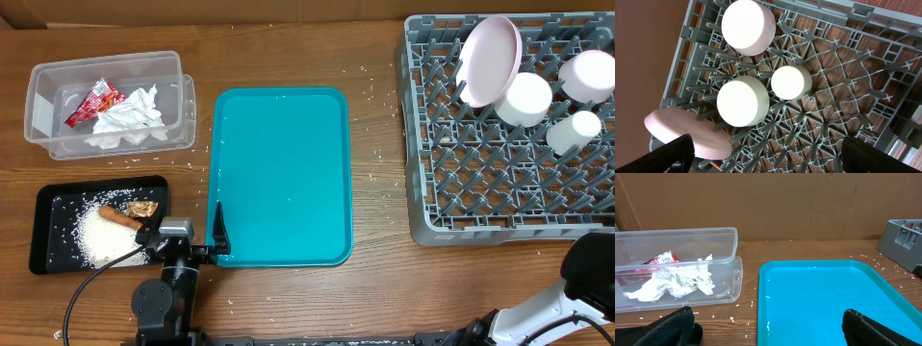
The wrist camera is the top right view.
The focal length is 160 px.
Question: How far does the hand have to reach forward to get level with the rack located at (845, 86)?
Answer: The rack located at (845, 86) is 228 millimeters ahead.

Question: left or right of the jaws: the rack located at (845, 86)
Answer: The answer is right.

